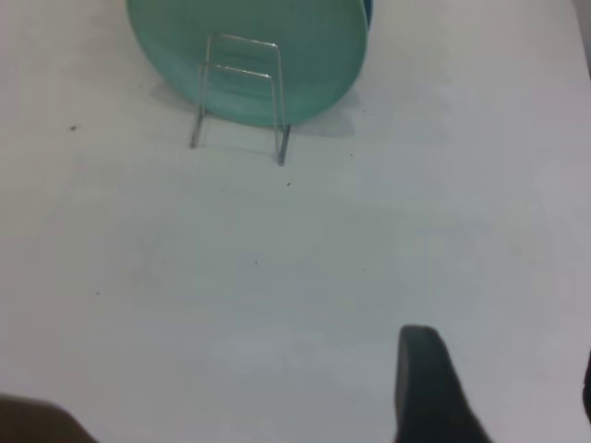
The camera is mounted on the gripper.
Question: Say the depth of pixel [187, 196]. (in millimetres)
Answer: Approximately 498 mm.

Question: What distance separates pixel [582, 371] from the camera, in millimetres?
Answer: Pixel [582, 371] sits about 442 mm away.

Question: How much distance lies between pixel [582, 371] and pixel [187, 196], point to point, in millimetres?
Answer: My estimate is 352 mm.

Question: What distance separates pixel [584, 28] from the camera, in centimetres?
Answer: That's 65.9 cm.

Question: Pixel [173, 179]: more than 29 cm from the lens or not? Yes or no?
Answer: Yes

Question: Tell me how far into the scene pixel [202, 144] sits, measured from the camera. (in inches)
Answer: Close to 20.8 in.

